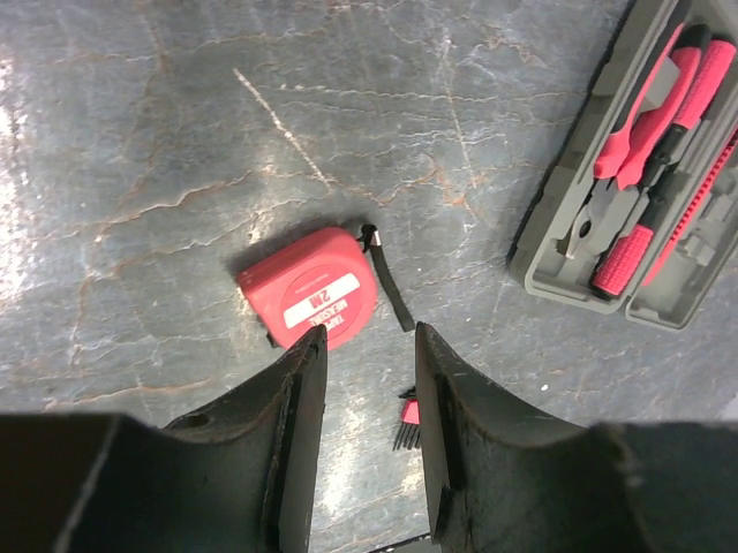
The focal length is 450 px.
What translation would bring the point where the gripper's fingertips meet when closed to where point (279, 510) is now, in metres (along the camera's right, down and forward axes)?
(-0.013, 0.018, -0.077)

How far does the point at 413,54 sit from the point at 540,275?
0.17 m

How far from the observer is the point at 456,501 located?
0.07 metres

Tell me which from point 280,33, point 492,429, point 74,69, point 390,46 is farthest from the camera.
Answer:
point 390,46

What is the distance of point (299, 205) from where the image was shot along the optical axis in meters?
0.22

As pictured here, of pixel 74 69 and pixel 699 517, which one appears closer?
pixel 699 517

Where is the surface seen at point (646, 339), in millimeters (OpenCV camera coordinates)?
(269, 61, 446)

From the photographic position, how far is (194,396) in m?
0.23

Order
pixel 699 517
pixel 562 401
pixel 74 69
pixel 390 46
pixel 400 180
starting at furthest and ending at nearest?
pixel 562 401 → pixel 400 180 → pixel 390 46 → pixel 74 69 → pixel 699 517

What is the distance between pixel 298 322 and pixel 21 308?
0.367 ft

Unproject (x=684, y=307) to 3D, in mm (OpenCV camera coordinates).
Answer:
(290, 27, 421)

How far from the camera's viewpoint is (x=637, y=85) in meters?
0.25

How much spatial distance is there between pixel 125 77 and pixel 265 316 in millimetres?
110

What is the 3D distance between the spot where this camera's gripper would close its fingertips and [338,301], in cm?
7.8

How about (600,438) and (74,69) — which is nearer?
(600,438)

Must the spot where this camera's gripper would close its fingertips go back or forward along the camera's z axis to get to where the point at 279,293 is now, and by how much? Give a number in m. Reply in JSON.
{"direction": "forward", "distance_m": 0.059}

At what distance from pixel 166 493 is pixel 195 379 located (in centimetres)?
20.4

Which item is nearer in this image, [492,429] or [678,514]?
[678,514]

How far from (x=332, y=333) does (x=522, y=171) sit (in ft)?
0.50

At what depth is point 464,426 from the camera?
0.225 feet

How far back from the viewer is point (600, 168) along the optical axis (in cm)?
27.3

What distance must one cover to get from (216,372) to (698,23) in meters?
0.35

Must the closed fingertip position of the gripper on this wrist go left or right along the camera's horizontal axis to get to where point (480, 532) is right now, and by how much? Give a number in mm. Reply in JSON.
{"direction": "right", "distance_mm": 17}

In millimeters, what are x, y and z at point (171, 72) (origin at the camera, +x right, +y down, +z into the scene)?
(-78, -78, 170)

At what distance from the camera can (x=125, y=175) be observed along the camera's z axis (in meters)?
0.18

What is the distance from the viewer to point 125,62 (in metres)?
0.16

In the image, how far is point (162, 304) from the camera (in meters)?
0.20
